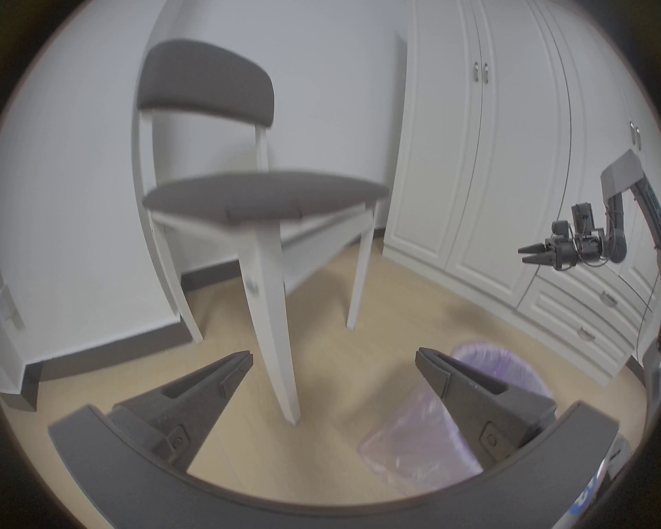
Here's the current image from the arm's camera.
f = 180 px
Query: When you look at this picture and think about how far things are from the camera, which would you say is nearer, the spot at pixel (406, 414) or the spot at pixel (221, 260)? Answer in a sentence.
Result: The spot at pixel (406, 414) is closest.
Query: camera to the spot at pixel (390, 261) longer than camera to the spot at pixel (314, 342)? True or false?
Result: True.
Query: Need depth of the spot at pixel (401, 361) from the camera. Answer in a sentence.
Result: The camera is 46.8 centimeters from the spot at pixel (401, 361).
Query: Which is further off, the spot at pixel (293, 283) or the spot at pixel (404, 385)? Answer in a sentence.
Result: I'd go with the spot at pixel (404, 385).
